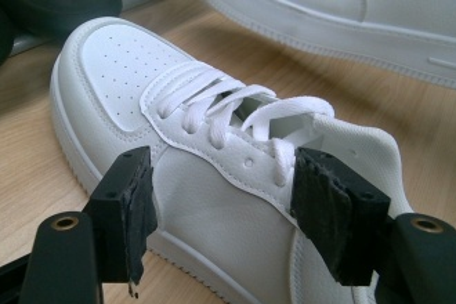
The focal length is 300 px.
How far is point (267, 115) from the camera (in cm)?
14.3
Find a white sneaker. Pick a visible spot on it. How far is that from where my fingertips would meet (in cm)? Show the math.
Where the fingertips would meet: at (220, 171), depth ≈ 11.2 cm
White sneaker: at (138, 97), depth ≈ 15.7 cm
Ahead = object depth - fingertip depth = 15.7 - 11.2 = 4.5 cm
Right of the fingertips ≈ -3.8 cm
Down from the fingertips ≈ -3.8 cm
Total distance = √(ahead² + right² + down²) = √(4.5² + (-3.8)² + (-3.8)²) = 7.0 cm
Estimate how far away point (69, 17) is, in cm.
20.4
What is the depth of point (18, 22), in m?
0.203
